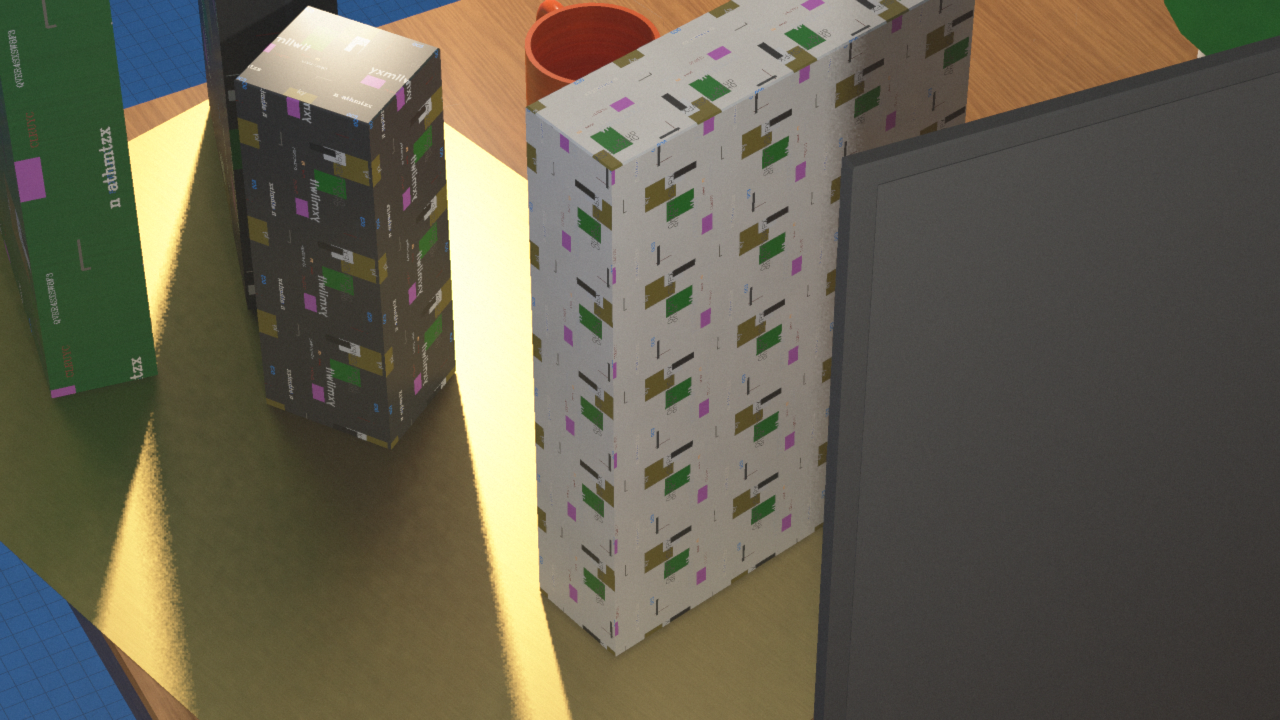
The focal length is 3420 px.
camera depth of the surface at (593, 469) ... 1.52 m
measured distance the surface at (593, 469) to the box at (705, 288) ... 0.10 m
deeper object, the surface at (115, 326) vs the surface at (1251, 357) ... the surface at (115, 326)
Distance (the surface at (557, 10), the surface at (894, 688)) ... 0.66 m
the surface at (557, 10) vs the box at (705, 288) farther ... the surface at (557, 10)
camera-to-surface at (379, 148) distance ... 1.57 m
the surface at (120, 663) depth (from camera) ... 1.59 m
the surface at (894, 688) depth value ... 1.26 m
